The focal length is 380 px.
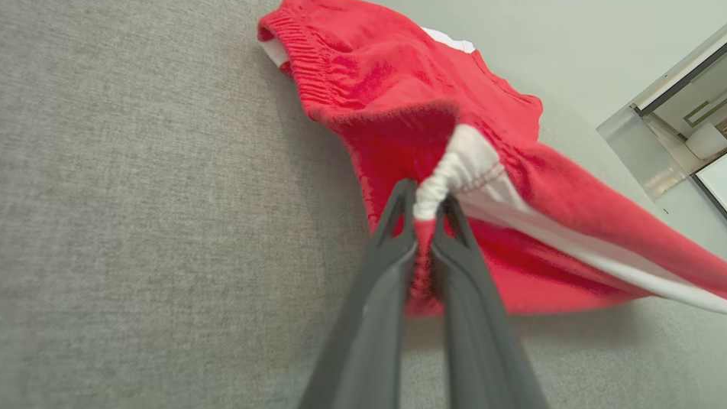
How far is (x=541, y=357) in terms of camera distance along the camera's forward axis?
201 millimetres

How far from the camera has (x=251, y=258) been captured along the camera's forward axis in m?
0.146

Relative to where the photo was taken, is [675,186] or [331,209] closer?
[331,209]

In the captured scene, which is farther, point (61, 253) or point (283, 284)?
point (283, 284)

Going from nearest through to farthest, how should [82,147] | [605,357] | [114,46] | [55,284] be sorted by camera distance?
1. [55,284]
2. [82,147]
3. [114,46]
4. [605,357]

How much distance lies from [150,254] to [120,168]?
3.3 cm

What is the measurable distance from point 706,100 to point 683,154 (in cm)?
79.0

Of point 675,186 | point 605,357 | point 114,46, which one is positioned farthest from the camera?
point 675,186

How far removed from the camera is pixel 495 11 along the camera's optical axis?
73.4cm

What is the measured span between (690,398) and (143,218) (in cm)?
40.9

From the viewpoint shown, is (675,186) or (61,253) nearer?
(61,253)

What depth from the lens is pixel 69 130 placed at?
136 mm

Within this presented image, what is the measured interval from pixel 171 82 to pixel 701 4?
119.4 cm

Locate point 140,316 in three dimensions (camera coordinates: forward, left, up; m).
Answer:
(0.122, 0.066, -0.033)

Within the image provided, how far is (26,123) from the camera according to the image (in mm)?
130

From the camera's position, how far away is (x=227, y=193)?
15.4cm

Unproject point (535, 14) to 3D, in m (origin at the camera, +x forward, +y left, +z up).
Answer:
(0.749, -0.377, 0.417)

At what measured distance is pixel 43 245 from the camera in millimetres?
117

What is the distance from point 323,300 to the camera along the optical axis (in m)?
0.153

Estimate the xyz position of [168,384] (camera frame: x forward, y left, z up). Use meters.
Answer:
(0.118, 0.056, -0.051)

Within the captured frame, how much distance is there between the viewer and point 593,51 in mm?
858

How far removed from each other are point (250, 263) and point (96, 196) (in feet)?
0.175

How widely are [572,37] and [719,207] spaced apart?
130.50 inches
